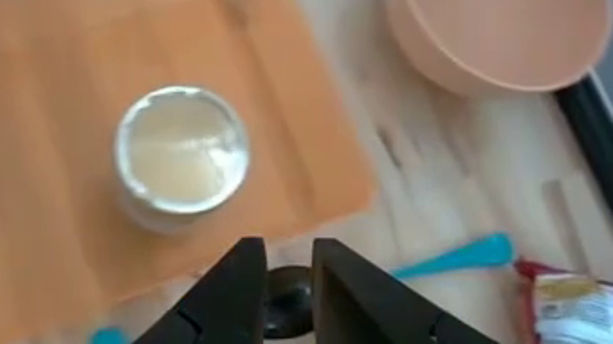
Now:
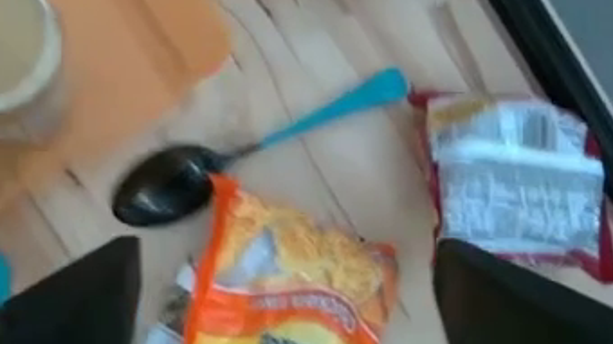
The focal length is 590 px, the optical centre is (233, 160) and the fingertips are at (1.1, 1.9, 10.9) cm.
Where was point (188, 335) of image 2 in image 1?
out of view
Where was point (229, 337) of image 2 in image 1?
out of view
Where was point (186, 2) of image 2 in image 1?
[337, 145]
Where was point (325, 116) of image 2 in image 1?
[435, 267]
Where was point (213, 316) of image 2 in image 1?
out of view
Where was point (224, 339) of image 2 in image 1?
out of view
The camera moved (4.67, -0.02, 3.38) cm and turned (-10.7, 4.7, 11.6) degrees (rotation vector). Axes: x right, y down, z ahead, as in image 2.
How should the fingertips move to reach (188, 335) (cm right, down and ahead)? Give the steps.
Same point in image 1: out of view, so can't triangulate
Depth ~ 27.1 cm
Right of the camera = (x - centre x) * depth / focal length = (188 - 233) * 27.1 / 590 = -2.1 cm
Down from the camera = (y - centre y) * depth / focal length = (335 - 160) * 27.1 / 590 = 8.0 cm
Offset = (right, down, depth) - fingertips = (-2.1, 8.0, 27.1) - (1.1, 1.9, 10.9) = (-3.2, 6.1, 16.2) cm
Is that point where the fingertips would close? no
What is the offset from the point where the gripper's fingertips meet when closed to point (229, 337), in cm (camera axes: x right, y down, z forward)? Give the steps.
Same point in image 1: out of view, so can't triangulate
Depth ~ 27.4 cm
Right of the camera = (x - centre x) * depth / focal length = (229 - 233) * 27.4 / 590 = -0.2 cm
Down from the camera = (y - centre y) * depth / focal length = (337 - 160) * 27.4 / 590 = 8.2 cm
Offset = (right, down, depth) - fingertips = (-0.2, 8.2, 27.4) - (1.1, 1.9, 10.9) = (-1.3, 6.3, 16.5) cm
Is that point where the fingertips would close? no
